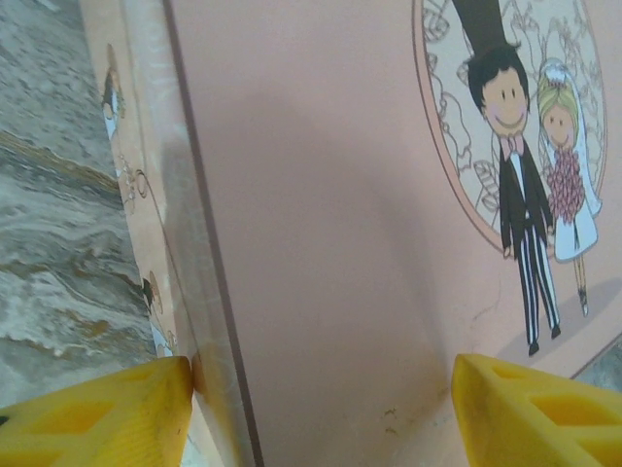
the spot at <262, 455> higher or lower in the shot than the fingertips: lower
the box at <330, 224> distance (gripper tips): 1.5 inches
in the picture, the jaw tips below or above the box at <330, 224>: below
